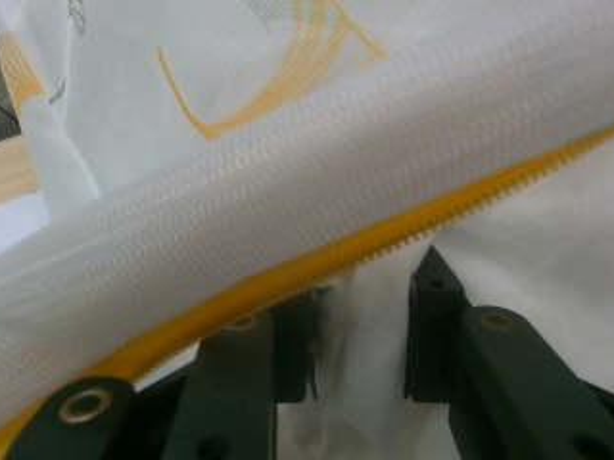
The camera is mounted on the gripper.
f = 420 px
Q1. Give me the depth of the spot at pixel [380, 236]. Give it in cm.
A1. Approximately 6.3 centimetres.

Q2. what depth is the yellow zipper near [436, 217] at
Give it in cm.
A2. Maybe 6.3 centimetres.

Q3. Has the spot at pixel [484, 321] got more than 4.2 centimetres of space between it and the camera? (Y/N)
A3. Y.

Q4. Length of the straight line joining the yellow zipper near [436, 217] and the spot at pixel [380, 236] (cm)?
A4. I get 0.9 centimetres.

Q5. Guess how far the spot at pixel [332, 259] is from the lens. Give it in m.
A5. Roughly 0.064 metres.

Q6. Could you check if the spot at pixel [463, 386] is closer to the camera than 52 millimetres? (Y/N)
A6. N.

